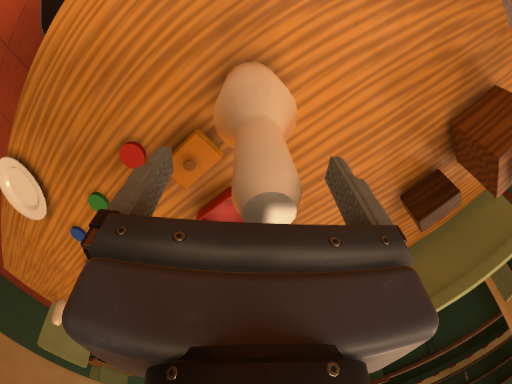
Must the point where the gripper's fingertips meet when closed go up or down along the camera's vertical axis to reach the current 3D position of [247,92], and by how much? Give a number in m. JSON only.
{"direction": "up", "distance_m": 0.070}

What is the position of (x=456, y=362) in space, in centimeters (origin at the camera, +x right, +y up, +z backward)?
(338.6, -287.9, -217.7)

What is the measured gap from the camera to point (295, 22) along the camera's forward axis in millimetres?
299

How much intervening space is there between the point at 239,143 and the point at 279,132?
3.2 cm

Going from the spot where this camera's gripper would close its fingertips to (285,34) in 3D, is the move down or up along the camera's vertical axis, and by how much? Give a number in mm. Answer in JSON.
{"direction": "up", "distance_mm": 226}

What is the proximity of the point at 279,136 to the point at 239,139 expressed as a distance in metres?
0.028

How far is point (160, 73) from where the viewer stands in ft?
1.103

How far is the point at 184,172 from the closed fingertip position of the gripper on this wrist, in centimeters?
28.0

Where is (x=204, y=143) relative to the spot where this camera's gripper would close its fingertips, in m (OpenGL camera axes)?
(-0.082, 0.060, -0.218)

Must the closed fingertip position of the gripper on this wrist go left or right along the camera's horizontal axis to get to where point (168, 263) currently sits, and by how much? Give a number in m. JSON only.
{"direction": "left", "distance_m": 0.022}

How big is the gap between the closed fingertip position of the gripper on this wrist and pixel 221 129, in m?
0.083

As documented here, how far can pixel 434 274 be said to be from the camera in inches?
22.80

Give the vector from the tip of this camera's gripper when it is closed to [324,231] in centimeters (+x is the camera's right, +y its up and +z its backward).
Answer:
(2.7, -3.4, 8.5)

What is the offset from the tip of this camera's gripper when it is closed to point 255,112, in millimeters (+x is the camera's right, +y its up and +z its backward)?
(3, 46, -27)

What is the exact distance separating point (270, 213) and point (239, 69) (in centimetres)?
23.8

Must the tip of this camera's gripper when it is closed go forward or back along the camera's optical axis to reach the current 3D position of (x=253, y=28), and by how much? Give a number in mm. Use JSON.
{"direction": "forward", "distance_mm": 142}

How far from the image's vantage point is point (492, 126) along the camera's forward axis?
0.295 m

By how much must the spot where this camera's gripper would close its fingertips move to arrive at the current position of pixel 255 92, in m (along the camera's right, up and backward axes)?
(0.003, 0.070, -0.038)

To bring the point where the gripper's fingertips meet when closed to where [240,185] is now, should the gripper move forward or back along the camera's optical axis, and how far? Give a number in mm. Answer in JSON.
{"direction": "back", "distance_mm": 42}

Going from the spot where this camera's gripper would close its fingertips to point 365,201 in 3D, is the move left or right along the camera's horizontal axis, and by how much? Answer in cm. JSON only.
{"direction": "right", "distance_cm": 6.2}
